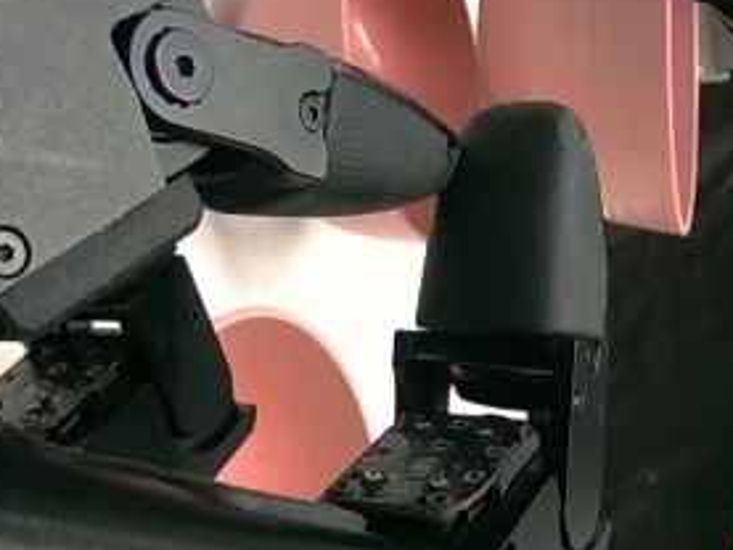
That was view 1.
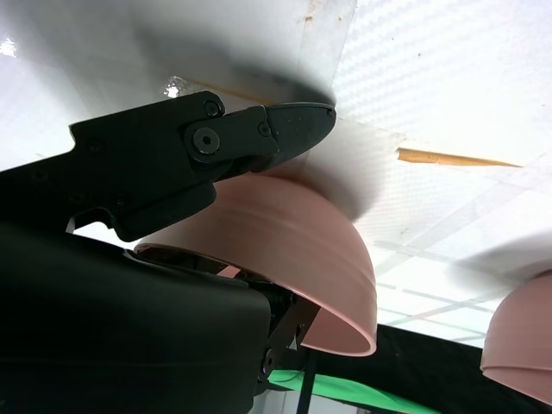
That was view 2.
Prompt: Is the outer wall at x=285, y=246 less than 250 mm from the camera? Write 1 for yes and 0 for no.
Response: 1

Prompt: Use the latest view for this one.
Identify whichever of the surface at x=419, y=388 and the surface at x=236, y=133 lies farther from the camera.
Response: the surface at x=419, y=388

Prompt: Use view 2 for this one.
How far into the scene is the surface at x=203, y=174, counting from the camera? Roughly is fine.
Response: 89 mm

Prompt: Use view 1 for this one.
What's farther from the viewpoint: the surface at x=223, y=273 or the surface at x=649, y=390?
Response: the surface at x=649, y=390

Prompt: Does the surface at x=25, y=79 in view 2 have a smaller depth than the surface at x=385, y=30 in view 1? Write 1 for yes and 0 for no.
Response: 1

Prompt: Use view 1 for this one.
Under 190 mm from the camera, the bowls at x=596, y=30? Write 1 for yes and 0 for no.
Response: 0

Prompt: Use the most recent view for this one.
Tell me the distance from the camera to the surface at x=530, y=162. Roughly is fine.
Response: 124 mm

